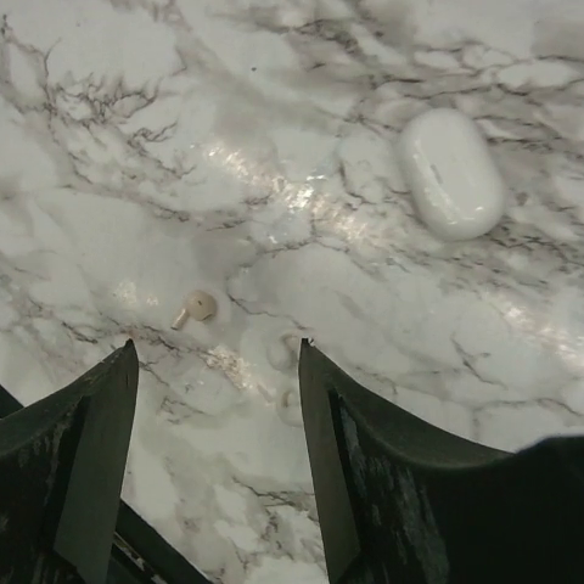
### How big is the plain white oval case at pixel 450,173 along its longest side?
6.6 cm

### From the camera, how far is the plain white oval case at pixel 450,173?
22.7 cm

